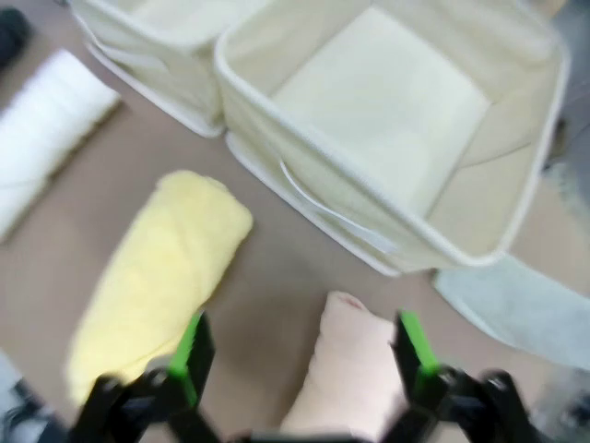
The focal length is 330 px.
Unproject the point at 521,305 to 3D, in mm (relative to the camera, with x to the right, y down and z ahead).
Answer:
(207, 69, 252)

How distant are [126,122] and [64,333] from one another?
0.227 m

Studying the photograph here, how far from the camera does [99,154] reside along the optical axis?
296mm

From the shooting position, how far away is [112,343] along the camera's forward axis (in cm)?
21.7

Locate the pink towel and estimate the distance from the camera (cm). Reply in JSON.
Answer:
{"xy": [355, 378], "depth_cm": 23.8}

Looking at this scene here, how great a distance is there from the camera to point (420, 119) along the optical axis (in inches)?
13.46

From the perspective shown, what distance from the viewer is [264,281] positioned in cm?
30.6

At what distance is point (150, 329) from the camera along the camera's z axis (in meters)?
0.226

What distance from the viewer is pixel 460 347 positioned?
1.068 feet

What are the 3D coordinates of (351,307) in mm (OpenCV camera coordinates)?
(44, 62, 257)

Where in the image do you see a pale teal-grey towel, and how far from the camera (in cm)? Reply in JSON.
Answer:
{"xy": [516, 305], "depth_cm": 25.6}

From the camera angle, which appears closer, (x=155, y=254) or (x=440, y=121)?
(x=155, y=254)

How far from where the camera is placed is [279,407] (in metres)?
0.295

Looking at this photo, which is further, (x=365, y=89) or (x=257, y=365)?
(x=365, y=89)

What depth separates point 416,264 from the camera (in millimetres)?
251

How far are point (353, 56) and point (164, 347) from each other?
34.8cm

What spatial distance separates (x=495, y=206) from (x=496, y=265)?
0.090 meters

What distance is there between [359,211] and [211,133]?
0.176 meters
